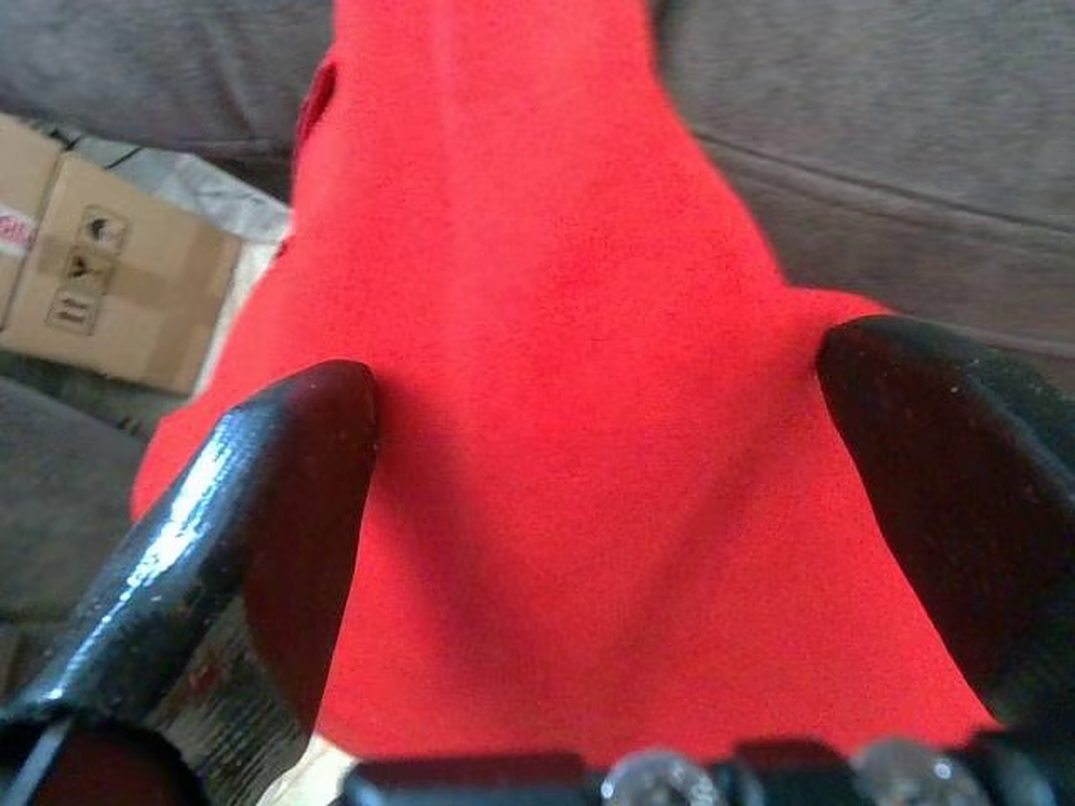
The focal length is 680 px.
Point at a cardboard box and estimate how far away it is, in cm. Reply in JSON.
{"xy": [125, 276], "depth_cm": 85.5}
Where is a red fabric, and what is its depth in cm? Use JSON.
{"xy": [625, 553], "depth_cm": 9.7}
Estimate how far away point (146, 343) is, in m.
0.889
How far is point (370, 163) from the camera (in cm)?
10.4
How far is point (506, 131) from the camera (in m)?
0.101
